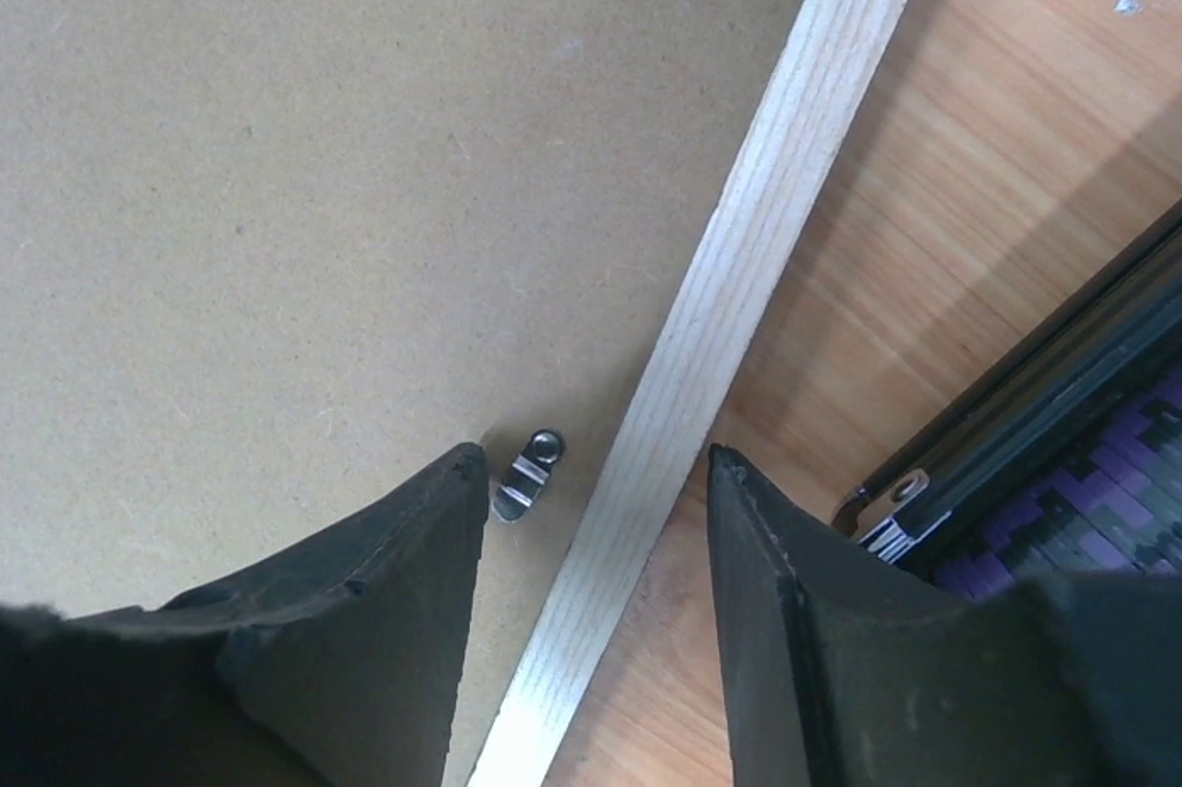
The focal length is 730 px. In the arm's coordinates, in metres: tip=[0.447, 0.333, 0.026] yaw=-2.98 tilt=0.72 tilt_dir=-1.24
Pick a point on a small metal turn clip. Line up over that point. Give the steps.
Small metal turn clip: at (526, 474)
Spot straight below the gripper: (595, 454)
Offset right in the image ≈ -0.014 m
Offset up in the image ≈ -0.003 m
Image right, in the arm's axes = (cos(yaw), sin(yaw)) = (cos(-2.98), sin(-2.98)) = (-0.987, -0.161)
Image up, in the arm's axes = (-sin(yaw), cos(yaw)) = (0.161, -0.987)
Move = offset right × image right + offset up × image up = -0.014 × (-0.987, -0.161) + (-0.003) × (0.161, -0.987) = (0.013, 0.005) m
Target = tip + move = (0.447, 0.333) + (0.013, 0.005) = (0.460, 0.338) m
Distance to move = √(0.013² + 0.005²) = 0.014 m
Lined up before moving (within 0.02 m)? 0.014 < 0.02, so yes
